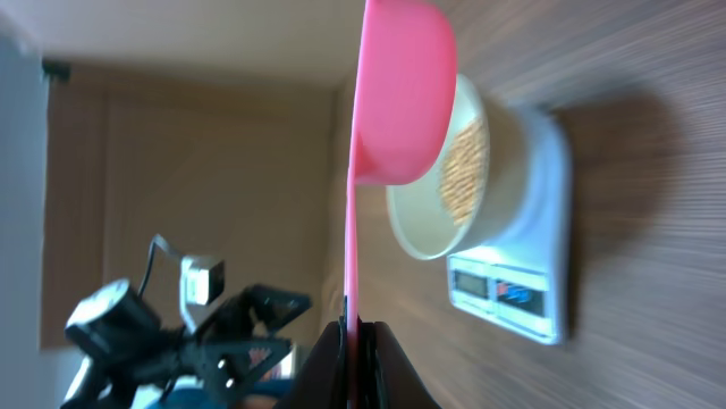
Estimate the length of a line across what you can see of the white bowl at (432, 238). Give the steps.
Physical span ≈ 15.3 cm
Opposite edges: (414, 257), (507, 111)
Span in pixels = √((507 − 414)² + (257 − 111)²) = 173 px
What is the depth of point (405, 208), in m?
0.41
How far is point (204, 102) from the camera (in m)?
1.02
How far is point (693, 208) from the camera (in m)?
0.23
